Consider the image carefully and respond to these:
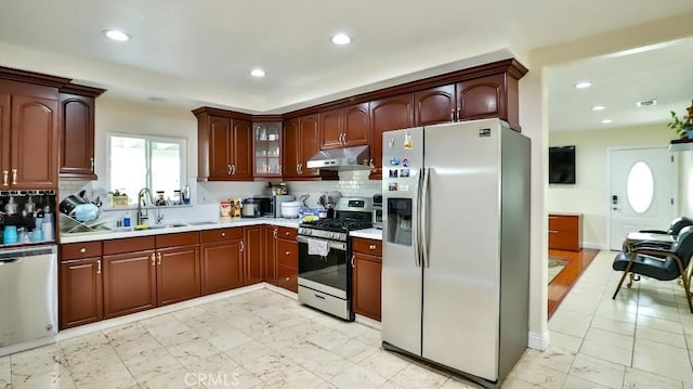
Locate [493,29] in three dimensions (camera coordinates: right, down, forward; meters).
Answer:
(1.08, -1.21, 2.63)

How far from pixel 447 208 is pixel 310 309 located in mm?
2142

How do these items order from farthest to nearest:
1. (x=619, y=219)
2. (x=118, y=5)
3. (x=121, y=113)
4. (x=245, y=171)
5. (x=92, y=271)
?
(x=619, y=219) > (x=245, y=171) > (x=121, y=113) > (x=92, y=271) > (x=118, y=5)

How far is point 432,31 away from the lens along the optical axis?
2.74 metres

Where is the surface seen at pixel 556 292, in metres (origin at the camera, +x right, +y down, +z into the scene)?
(2.69, 1.25, 4.60)

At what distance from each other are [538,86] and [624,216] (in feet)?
19.0

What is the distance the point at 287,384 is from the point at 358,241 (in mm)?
1411

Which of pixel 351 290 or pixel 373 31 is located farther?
pixel 351 290

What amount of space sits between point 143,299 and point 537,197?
12.7 ft

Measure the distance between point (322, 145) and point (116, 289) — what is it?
2618mm

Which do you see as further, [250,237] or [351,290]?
[250,237]

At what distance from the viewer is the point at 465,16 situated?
248cm

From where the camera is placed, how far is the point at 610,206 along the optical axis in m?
7.16

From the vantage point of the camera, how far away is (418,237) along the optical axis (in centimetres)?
269

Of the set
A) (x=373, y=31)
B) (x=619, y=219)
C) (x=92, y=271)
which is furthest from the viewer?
(x=619, y=219)

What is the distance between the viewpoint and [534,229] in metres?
3.00

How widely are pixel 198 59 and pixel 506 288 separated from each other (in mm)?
3264

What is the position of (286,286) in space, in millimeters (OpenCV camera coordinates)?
(-737, 1129, 4398)

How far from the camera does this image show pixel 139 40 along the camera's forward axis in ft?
9.45

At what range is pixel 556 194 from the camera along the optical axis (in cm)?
783

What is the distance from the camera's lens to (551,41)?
2842 millimetres

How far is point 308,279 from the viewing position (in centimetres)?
398

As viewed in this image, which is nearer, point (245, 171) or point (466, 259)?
point (466, 259)
